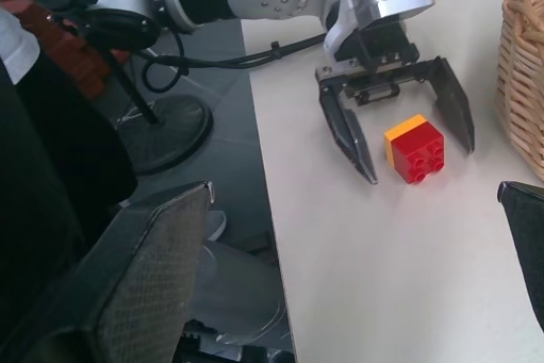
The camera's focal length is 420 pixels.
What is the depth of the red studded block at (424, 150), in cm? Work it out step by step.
True span: about 3.9 cm
Opposite edges: (394, 167), (443, 140)
Span in pixels = sqrt((443 - 394)^2 + (167 - 140)^2) = 56 px
Distance from the camera = focal length * true span / span in pixels = 420 * 3.9 / 56 = 29.2 cm
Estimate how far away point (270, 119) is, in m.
0.370
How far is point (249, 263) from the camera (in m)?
0.494
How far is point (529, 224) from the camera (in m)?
0.090
